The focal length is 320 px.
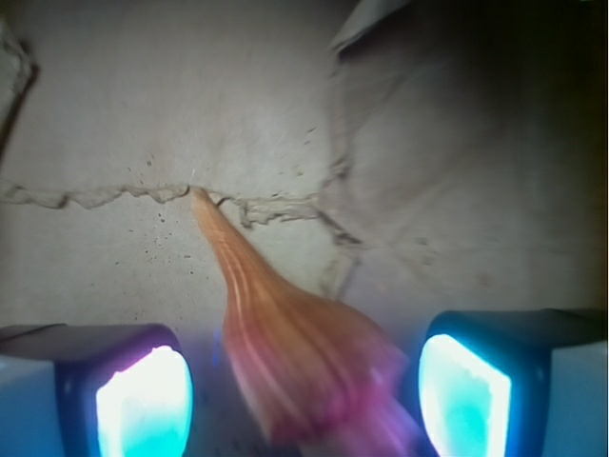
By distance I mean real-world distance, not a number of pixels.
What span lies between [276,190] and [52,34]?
0.302 feet

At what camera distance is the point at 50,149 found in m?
0.087

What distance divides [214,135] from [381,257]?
5.9 centimetres

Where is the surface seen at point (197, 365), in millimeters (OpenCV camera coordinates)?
(-24, 34, 80)

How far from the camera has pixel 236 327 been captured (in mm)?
81

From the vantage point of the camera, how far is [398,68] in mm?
94

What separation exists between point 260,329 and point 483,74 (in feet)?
0.333

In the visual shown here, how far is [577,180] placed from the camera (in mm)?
86

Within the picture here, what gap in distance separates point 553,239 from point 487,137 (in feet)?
0.116

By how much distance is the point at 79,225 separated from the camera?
0.274ft

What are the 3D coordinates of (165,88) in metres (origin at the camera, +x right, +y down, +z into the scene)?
(-0.037, -0.044, 0.093)

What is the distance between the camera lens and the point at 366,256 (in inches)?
3.40

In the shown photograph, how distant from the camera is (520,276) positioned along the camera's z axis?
0.277ft

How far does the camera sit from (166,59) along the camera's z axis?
0.094 meters
